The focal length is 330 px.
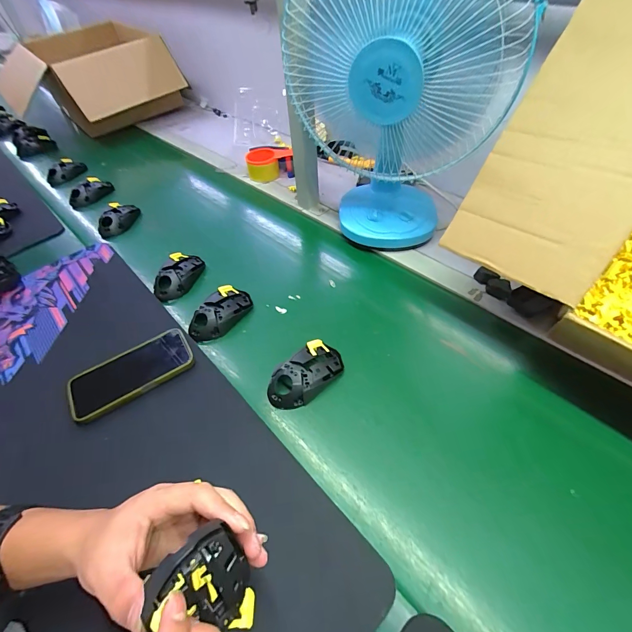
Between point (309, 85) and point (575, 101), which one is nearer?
point (575, 101)

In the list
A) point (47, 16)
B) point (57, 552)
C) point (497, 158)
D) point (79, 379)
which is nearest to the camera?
point (57, 552)

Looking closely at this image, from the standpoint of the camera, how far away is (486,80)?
0.413m

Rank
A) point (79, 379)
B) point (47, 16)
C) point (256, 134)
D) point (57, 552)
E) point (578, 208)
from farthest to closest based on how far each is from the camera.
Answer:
point (47, 16)
point (256, 134)
point (79, 379)
point (578, 208)
point (57, 552)

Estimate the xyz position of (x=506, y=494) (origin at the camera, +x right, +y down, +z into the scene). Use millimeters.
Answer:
(219, 206, 379)

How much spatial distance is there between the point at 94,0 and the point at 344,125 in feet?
5.246

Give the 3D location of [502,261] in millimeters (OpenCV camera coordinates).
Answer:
(236, -69, 417)

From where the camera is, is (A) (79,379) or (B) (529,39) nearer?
(B) (529,39)

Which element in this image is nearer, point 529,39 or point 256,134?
point 529,39

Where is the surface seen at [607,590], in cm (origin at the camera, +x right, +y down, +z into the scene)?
(27.4, 25.8, 31.0)

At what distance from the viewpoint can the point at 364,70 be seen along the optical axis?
436 millimetres

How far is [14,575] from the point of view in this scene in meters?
0.253

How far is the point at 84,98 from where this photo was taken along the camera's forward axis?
3.553 feet

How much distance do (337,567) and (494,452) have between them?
9.08 inches

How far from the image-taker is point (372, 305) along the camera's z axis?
1.908 feet

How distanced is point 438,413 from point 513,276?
0.662ft

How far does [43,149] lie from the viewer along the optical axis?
1.026 metres

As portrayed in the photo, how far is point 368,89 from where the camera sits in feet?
1.468

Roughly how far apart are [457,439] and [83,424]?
19.30 inches

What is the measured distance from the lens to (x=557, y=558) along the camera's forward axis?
0.331 metres

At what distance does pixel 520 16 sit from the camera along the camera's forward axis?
37.5cm

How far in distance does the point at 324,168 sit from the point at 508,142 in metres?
0.516

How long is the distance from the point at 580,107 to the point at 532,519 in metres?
0.462
